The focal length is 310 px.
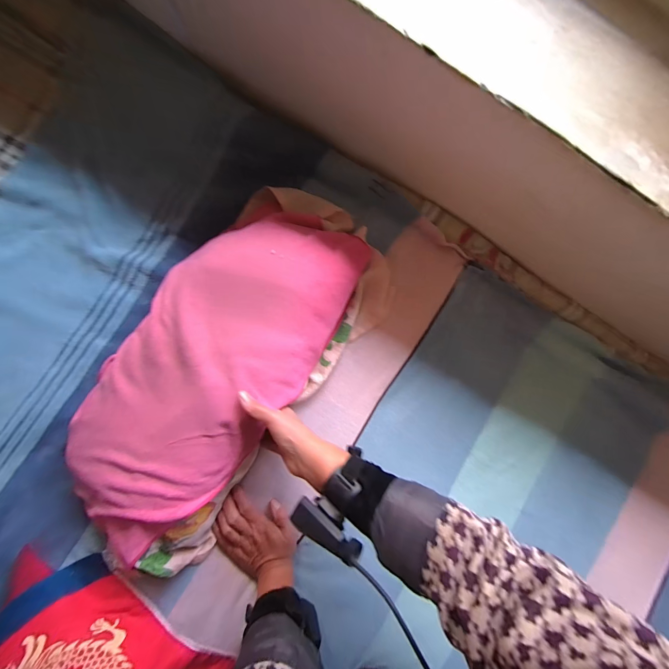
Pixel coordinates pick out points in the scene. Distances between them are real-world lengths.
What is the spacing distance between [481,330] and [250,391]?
39.5 centimetres

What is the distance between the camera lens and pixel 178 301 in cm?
44.8

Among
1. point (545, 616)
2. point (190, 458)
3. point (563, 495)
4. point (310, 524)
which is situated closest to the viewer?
point (545, 616)

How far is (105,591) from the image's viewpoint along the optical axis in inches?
17.33

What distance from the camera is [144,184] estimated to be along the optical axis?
0.50 meters

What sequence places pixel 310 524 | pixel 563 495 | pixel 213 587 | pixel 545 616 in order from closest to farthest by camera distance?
1. pixel 545 616
2. pixel 310 524
3. pixel 213 587
4. pixel 563 495

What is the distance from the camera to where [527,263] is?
1.682ft

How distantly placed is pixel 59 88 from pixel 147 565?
74.3 centimetres

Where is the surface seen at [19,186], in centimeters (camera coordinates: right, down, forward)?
(-49.7, -23.4, 48.5)

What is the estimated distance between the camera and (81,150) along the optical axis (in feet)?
1.64

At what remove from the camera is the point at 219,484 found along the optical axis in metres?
0.44

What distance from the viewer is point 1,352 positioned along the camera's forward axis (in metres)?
0.47

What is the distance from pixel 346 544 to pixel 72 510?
1.406 feet

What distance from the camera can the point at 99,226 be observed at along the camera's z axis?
0.50 metres

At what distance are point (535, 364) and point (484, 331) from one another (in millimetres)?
113

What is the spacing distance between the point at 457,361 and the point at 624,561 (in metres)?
0.51

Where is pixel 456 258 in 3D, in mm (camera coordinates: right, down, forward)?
(207, -129, 521)

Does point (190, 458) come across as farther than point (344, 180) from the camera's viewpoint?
No

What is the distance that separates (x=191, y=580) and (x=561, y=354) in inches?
28.07

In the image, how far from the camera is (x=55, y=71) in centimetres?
49.4

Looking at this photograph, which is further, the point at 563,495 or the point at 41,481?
the point at 563,495

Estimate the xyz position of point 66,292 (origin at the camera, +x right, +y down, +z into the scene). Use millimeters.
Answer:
(-431, -67, 495)

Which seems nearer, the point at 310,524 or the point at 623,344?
the point at 310,524
